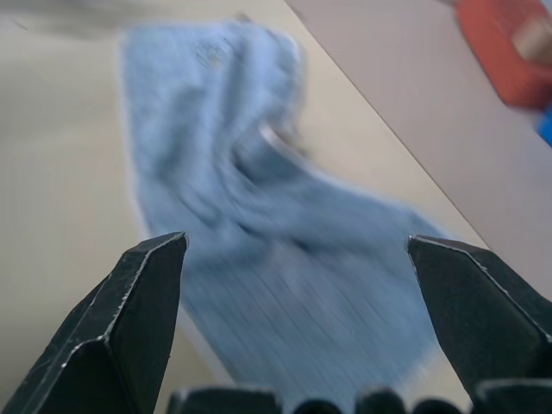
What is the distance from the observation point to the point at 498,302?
0.066 m

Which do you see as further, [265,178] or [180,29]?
[180,29]

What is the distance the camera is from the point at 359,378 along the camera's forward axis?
0.197 m

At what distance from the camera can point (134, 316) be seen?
66 mm

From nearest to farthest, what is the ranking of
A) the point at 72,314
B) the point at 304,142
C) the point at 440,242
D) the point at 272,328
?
the point at 72,314
the point at 440,242
the point at 272,328
the point at 304,142

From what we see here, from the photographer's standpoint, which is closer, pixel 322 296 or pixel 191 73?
pixel 322 296

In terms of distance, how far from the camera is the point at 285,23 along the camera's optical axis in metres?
0.441

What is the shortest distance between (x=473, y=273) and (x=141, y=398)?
73mm

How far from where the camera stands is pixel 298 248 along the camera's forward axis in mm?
238

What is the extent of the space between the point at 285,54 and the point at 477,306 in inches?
14.87

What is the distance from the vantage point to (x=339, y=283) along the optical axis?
0.752 ft

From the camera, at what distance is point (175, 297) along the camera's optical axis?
0.303 ft

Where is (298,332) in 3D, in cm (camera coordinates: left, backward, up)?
(-1.7, -20.7, -7.7)

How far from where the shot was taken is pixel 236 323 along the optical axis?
205mm

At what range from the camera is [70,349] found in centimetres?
5.5

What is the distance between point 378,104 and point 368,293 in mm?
227

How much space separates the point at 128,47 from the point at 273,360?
0.344 metres

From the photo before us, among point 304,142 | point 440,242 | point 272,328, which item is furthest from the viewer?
point 304,142

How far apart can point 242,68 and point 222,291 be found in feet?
0.803

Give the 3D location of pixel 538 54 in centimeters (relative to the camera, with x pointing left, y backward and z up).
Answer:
(-29.7, -37.5, 16.9)

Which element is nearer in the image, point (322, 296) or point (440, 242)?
point (440, 242)

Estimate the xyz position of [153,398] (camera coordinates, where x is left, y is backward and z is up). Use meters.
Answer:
(0.025, -0.071, -0.040)

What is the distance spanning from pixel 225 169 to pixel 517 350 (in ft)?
0.754
